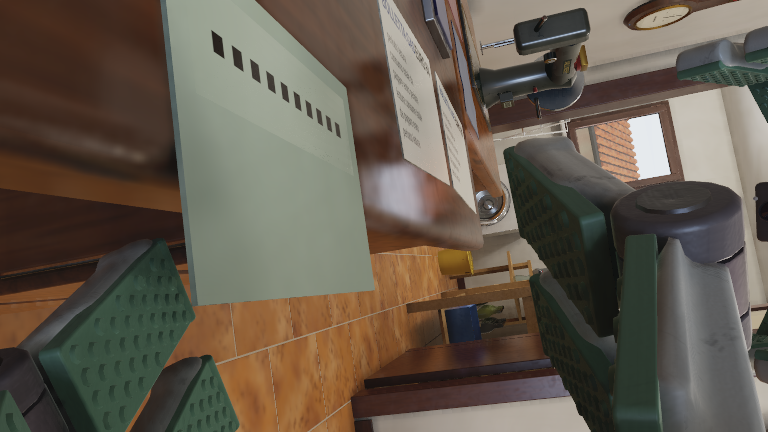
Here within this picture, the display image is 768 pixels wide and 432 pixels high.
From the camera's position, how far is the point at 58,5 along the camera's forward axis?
3.66 inches

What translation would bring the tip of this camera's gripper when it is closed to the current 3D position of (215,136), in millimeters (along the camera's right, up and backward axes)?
(-31, 39, -4)

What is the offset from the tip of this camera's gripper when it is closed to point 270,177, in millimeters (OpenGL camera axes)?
(-24, 32, -29)

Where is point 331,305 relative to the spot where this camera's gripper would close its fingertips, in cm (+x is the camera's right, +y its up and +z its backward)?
(-20.4, -33.4, -234.2)

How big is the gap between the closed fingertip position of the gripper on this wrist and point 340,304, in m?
2.483

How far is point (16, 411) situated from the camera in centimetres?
8.3

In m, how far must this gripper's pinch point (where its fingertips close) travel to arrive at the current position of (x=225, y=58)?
0.068

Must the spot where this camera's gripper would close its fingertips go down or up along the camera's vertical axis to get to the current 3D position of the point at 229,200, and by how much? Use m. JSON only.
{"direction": "up", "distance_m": 0.026}

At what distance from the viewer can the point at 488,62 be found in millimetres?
2144

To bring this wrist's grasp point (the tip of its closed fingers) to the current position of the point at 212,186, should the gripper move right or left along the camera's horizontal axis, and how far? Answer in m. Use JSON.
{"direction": "left", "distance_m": 0.030}

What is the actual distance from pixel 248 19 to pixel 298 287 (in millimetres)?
70

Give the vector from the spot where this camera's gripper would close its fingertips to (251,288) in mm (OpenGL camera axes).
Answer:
(-24, 6, -8)

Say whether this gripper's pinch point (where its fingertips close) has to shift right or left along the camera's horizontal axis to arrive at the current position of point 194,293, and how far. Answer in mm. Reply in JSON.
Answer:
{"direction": "left", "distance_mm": 30}

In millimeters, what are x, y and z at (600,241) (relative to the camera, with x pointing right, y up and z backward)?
(30, -4, -87)

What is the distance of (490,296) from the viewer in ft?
11.999

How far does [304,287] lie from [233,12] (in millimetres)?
72

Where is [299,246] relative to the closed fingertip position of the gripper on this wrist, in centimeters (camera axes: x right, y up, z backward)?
(-1.8, 1.4, -4.0)

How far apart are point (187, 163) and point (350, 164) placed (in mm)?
115

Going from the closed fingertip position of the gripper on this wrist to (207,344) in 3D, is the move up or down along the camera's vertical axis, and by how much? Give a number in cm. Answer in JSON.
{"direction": "down", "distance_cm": 29.6}

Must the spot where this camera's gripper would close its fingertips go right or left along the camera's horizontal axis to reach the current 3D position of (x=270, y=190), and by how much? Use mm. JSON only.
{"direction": "left", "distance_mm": 24}
